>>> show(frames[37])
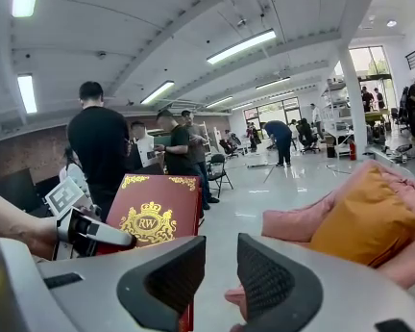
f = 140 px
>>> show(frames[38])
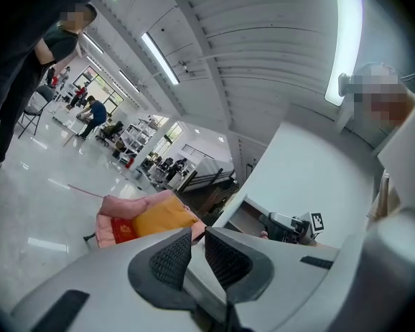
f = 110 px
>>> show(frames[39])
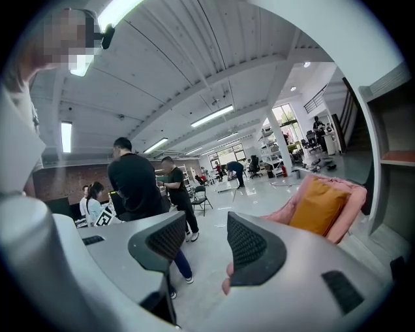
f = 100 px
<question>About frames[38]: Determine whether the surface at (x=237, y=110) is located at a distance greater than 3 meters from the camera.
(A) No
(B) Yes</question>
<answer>A</answer>
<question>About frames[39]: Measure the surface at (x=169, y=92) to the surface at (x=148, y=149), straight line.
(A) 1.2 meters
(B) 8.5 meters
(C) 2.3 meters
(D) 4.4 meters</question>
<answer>C</answer>
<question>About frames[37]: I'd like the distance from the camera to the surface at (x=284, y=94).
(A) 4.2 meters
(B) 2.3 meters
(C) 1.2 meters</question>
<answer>A</answer>
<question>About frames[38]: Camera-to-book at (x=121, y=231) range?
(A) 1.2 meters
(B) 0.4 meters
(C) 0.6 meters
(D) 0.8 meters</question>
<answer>C</answer>
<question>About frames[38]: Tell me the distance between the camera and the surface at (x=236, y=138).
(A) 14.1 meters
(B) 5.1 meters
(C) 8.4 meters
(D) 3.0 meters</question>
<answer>D</answer>
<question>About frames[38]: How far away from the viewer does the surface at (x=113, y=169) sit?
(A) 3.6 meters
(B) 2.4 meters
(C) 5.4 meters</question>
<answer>B</answer>
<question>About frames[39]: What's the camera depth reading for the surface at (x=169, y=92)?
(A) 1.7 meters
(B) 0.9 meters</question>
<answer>A</answer>
